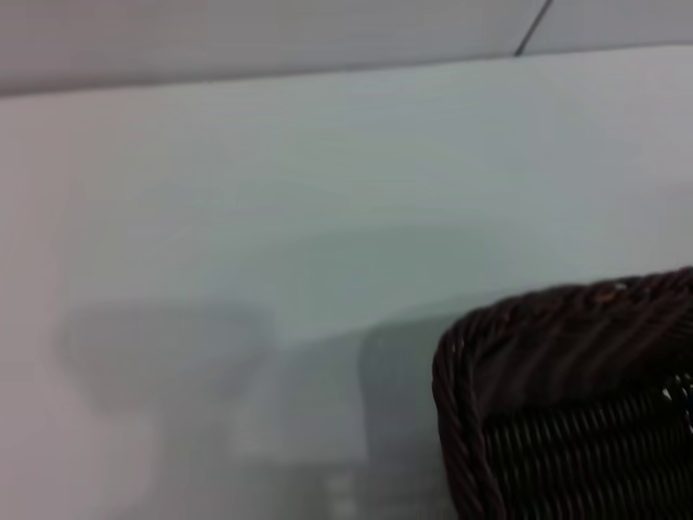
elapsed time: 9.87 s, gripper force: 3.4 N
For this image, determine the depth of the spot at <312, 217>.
Around 40.6 centimeters.
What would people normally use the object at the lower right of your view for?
Holding or storing small items
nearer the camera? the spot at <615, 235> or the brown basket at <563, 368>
The brown basket at <563, 368>.
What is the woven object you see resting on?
The dark woven basket is resting on a plain white surface.
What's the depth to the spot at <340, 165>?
Around 42.9 centimeters.
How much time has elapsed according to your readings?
9.87 s
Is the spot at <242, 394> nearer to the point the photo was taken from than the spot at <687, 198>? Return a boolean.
True
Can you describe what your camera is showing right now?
A dark brown woven basket sits at the lower right of a mostly bare white surface, with soft shadows falling to its left.
